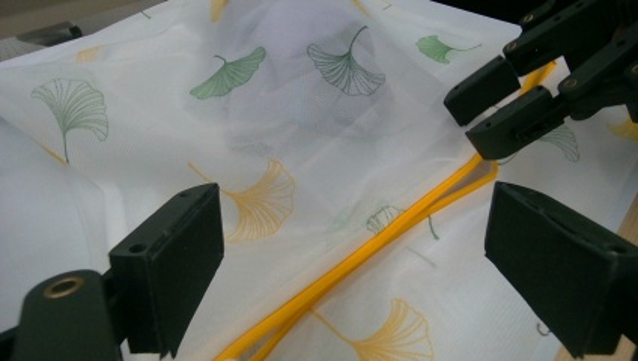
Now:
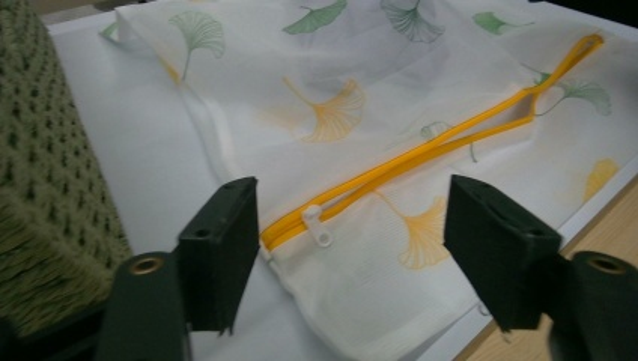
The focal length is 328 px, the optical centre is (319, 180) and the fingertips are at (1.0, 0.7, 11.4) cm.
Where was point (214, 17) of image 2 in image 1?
[96, 83]
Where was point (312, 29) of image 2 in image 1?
[225, 91]
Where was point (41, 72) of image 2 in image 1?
out of view
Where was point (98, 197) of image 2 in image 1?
out of view
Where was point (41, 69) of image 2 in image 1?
out of view
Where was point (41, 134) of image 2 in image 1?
out of view
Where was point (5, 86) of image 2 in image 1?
out of view
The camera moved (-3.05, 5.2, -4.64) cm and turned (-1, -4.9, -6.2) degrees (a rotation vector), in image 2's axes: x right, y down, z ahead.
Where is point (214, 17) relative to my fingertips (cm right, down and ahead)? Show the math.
In image 1: (96, 83)
Lens distortion: small
Without the rotation = (96, 83) rotated by (1, 4.9, 6.2) degrees = (145, 61)
Disparity in x = 145 - 214 = -69 px
Pixels from centre = 145 - 319 = -174 px
Depth = (focal length * move right - pixels from centre * move ahead) / disparity = (328 * (-3.05) - (-174) * (-4.64)) / (-69) = (-1000.4 - 807.36) / (-69) = -1807.76 / (-69) = 26.2 cm
Right of the camera: about -8.5 cm
Down from the camera: about -13.2 cm
From the fingertips = (right, down, depth) - fingertips = (-8.5, -13.2, 26.2) - (1.0, 0.7, 11.4) = (-9.5, -13.9, 14.8) cm
Between the fingers? no
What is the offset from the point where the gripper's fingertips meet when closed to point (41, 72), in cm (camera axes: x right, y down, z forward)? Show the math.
In image 1: out of view, so can't triangulate
Depth by eye: about 21.6 cm
Right of the camera: about -18.5 cm
Down from the camera: about -7.2 cm
From the fingertips = (right, down, depth) - fingertips = (-18.5, -7.2, 21.6) - (1.0, 0.7, 11.4) = (-19.5, -7.9, 10.2) cm
Between the fingers? no
